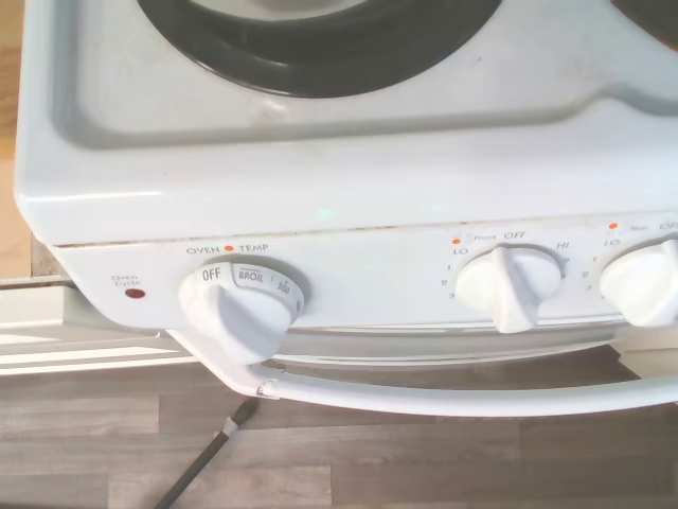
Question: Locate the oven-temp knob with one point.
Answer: (x=238, y=308)

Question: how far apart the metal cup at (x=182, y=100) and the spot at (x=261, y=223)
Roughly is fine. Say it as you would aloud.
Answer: not in frame

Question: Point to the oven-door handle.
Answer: (x=457, y=395)

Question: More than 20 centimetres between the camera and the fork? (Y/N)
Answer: not in frame

